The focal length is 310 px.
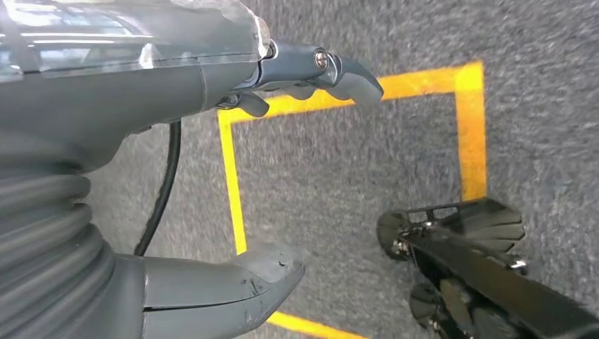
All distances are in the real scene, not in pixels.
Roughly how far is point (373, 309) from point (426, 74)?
524 millimetres

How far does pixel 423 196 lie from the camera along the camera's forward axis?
60.6cm

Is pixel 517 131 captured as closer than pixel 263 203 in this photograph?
Yes

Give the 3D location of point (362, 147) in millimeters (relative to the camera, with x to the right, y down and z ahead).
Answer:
(133, -53, 647)

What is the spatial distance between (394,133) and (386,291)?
0.353 meters

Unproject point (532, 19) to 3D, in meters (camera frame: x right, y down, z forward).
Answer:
(0.365, -0.240, 0.474)

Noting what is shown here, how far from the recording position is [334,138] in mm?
674

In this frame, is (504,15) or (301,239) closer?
(504,15)

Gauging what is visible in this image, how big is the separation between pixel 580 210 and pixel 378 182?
329 mm

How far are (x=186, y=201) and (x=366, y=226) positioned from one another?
0.560 meters

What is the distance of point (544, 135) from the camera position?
49.3 cm

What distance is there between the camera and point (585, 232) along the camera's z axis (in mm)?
492

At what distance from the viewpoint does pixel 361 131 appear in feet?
2.106

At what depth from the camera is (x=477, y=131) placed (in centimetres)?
54.0

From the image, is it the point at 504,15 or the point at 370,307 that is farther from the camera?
the point at 370,307

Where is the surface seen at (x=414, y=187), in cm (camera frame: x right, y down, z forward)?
(23.1, 3.0, 61.1)

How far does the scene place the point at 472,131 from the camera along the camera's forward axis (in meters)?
0.544

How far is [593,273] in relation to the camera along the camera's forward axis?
0.498 metres

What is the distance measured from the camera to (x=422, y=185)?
60.3 cm

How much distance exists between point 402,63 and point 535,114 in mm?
236

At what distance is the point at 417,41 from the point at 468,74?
110 mm
